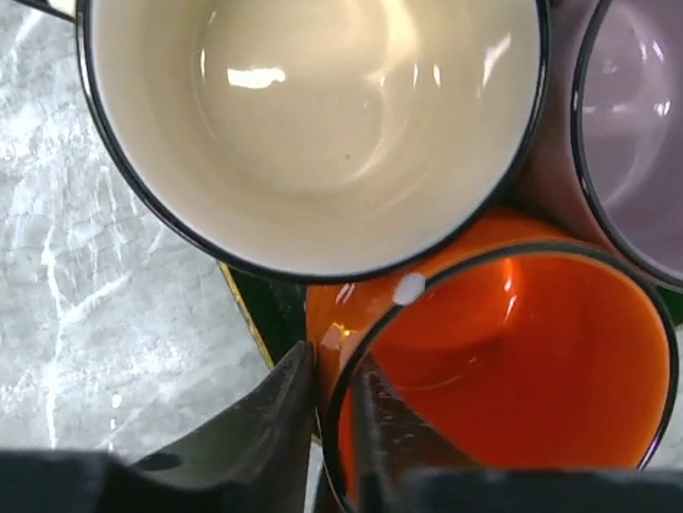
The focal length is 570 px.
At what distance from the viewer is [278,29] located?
0.549 ft

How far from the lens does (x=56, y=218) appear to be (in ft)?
0.644

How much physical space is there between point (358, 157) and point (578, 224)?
73 millimetres

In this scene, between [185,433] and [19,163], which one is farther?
[185,433]

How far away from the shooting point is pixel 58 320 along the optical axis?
204 millimetres

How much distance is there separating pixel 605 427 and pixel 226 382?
0.135 metres

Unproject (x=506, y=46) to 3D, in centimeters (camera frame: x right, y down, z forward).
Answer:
(3.3, -4.2, 11.4)

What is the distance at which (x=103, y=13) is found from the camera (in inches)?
4.10

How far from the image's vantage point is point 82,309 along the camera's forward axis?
0.669ft

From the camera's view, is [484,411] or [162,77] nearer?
[162,77]

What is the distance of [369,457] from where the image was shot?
76mm

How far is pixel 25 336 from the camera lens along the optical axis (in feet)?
0.667

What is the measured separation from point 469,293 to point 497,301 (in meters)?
0.011

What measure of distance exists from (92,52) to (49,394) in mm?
152

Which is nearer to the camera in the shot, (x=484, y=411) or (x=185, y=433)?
(x=484, y=411)

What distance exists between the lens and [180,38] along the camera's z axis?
137 mm

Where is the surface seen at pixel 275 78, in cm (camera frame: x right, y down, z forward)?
(-1.9, -5.3, 17.1)

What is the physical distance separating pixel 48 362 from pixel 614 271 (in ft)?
0.627

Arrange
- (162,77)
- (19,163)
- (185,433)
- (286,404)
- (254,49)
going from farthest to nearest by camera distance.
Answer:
(185,433) → (19,163) → (254,49) → (162,77) → (286,404)

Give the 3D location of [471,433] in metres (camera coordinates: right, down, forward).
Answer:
(0.043, 0.058, 0.182)

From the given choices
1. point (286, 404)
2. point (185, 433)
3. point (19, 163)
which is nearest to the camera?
point (286, 404)

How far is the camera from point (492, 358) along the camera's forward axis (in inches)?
7.85

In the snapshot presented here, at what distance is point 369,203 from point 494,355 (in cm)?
8.9
